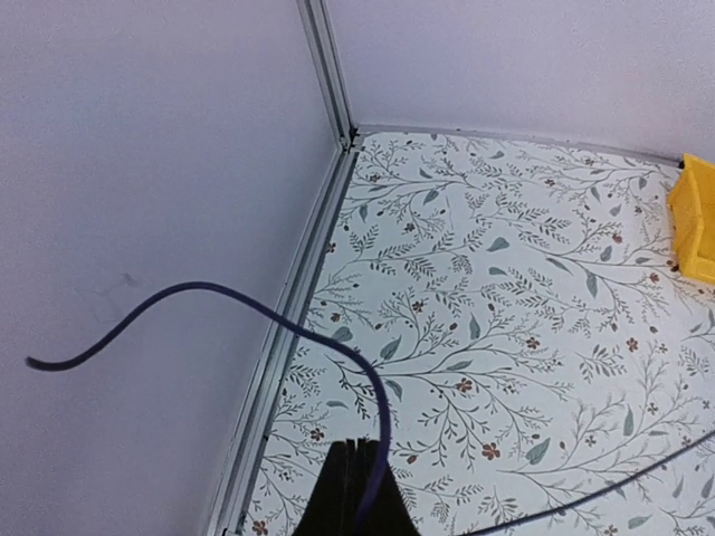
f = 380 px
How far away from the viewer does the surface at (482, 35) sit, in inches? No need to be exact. I'd estimate 18 in.
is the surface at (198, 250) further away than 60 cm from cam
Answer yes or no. No.
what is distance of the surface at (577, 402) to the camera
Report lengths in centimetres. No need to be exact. It's about 34 cm away.
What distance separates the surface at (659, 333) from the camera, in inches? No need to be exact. The surface at (659, 333) sits about 14 in away.
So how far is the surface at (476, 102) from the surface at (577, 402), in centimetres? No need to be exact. I'd say 46 cm.
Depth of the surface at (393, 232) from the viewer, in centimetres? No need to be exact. Estimated at 49 cm.
